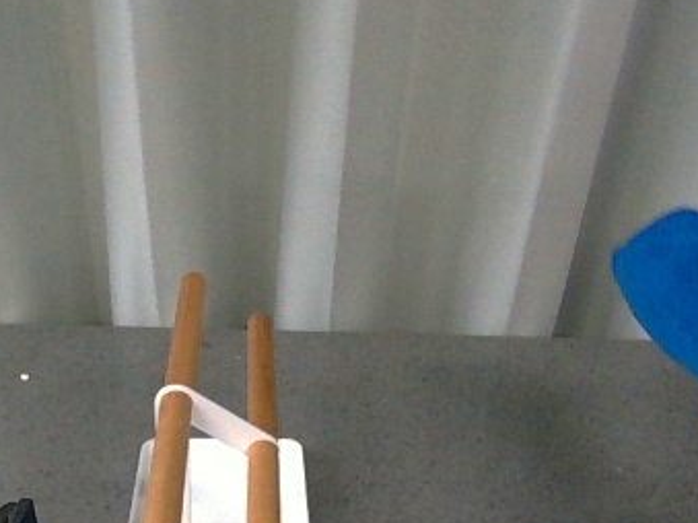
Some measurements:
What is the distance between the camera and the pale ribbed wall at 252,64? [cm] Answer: 63.9 centimetres
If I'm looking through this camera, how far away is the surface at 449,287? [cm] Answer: 75.1 centimetres
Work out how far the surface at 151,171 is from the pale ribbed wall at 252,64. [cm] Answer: 11.1 centimetres
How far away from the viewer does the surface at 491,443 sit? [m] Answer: 0.587 metres
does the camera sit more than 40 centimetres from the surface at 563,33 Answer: yes
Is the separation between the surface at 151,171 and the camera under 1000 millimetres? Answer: yes
